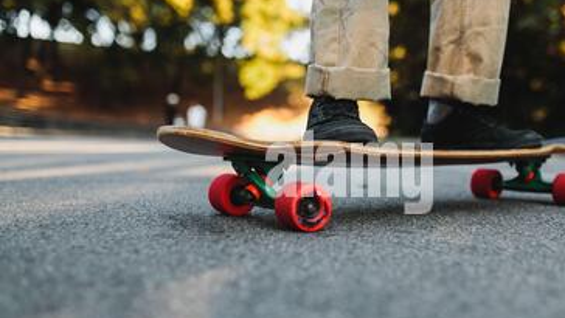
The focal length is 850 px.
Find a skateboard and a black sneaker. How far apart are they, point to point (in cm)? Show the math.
Skateboard: at (320, 154), depth ≈ 124.6 cm
Black sneaker: at (477, 131), depth ≈ 146.8 cm
Difference across the image ≈ 26.8 cm
Depth difference = 146.8 - 124.6 = 22.2 cm
Distance = sqrt(difference across the image^2 + depth difference^2) = sqrt(26.8^2 + 22.2^2) = 34.8 cm
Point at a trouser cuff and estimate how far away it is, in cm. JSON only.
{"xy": [348, 82], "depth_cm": 130.1}
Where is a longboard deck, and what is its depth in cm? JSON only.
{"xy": [370, 151], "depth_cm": 126.8}
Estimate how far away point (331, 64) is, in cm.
129.7
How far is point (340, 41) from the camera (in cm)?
129.6
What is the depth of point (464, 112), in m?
1.462
